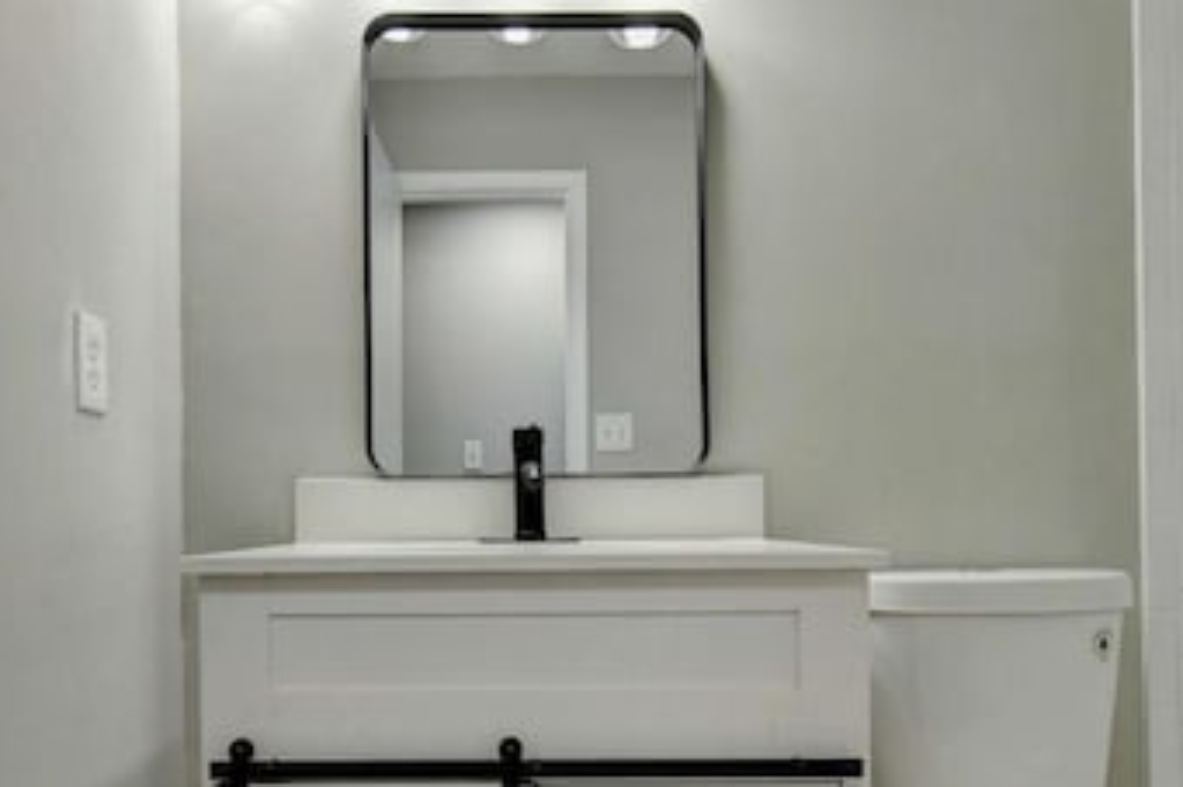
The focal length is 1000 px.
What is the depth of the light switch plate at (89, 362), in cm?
131.2
